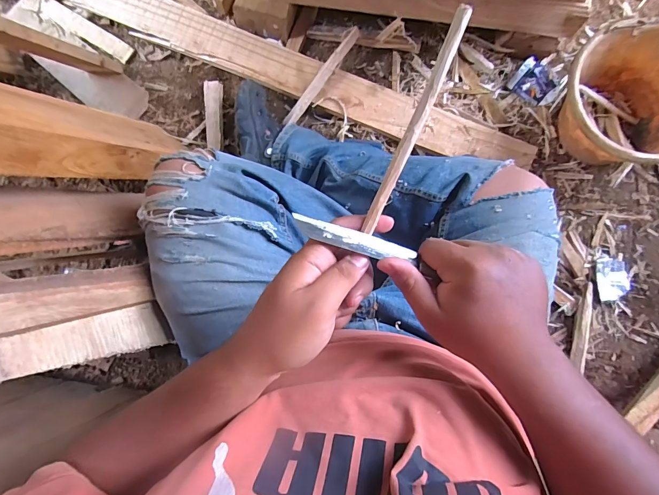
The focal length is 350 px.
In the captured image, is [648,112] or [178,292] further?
[648,112]

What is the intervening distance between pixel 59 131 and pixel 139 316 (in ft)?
0.821

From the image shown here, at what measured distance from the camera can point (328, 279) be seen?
0.266 meters

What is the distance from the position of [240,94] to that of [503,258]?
609 mm

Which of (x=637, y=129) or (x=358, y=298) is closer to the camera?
(x=358, y=298)

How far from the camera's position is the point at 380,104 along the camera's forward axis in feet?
2.521

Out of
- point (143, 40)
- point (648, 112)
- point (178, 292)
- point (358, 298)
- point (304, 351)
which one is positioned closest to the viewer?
point (304, 351)

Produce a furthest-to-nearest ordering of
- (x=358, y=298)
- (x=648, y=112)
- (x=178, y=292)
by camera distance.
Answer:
(x=648, y=112), (x=178, y=292), (x=358, y=298)

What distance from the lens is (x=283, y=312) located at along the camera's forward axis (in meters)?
0.252

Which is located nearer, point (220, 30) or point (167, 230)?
point (167, 230)

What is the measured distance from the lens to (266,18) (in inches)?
31.02

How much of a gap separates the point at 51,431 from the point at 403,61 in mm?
927

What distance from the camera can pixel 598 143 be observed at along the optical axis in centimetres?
62.2

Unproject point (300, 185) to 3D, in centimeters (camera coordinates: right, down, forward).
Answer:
(-4.6, -9.7, 56.6)

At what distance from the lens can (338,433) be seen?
27.5 cm

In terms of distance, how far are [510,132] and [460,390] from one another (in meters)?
0.663

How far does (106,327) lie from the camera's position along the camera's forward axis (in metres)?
0.447

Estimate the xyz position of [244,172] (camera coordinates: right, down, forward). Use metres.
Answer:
(-0.122, -0.107, 0.511)

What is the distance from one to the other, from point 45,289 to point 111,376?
0.392m

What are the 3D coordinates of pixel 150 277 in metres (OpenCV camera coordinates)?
(-0.254, 0.044, 0.502)

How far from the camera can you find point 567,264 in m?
0.733

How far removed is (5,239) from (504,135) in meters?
0.857

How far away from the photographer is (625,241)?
2.378 ft
